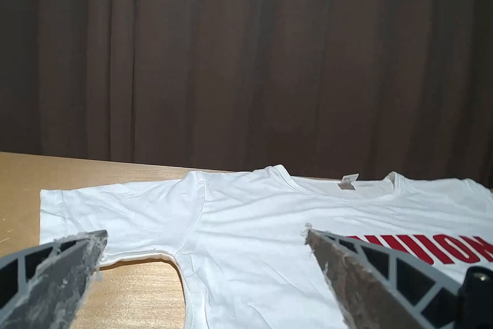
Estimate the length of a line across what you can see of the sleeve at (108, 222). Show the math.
Actual size ≈ 16.6 cm
Opposite edges: (40, 231), (201, 212)
Size in the image = √((201 - 40)² + (231 - 212)²) = 162 px
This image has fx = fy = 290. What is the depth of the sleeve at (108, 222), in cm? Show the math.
Depth = focal length × actual size / size in the image = 290 × 16.6 / 162 = 29.7 cm
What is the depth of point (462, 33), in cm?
91.2
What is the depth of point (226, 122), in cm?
106.1
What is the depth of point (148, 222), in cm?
30.2
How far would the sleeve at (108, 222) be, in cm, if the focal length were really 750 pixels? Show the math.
Depth = focal length × actual size / size in the image = 750 × 16.6 / 162 = 76.9 cm
